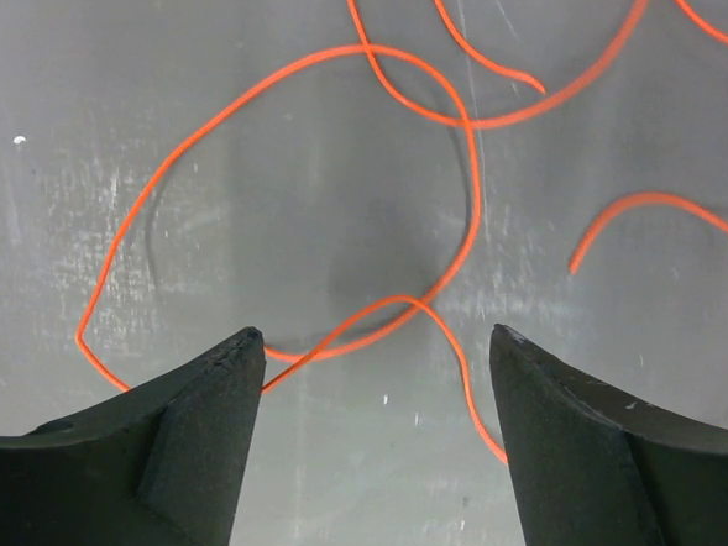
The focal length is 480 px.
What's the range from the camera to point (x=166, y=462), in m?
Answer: 0.082 m
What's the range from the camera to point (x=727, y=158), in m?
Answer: 0.178 m
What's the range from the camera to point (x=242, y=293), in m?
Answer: 0.189 m
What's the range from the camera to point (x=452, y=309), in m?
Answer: 0.191 m
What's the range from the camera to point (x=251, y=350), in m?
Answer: 0.134 m
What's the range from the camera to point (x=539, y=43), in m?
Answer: 0.168 m
